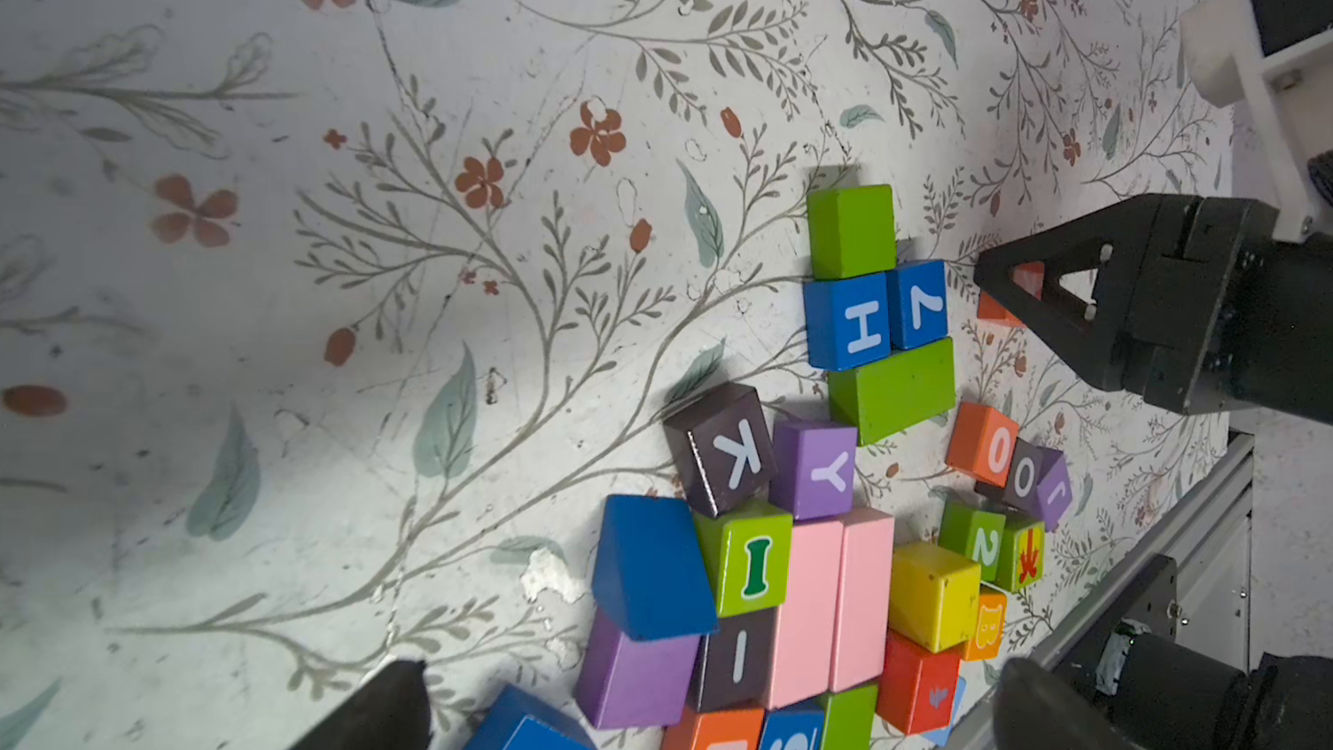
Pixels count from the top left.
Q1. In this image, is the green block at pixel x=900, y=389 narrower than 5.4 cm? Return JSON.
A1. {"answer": true}

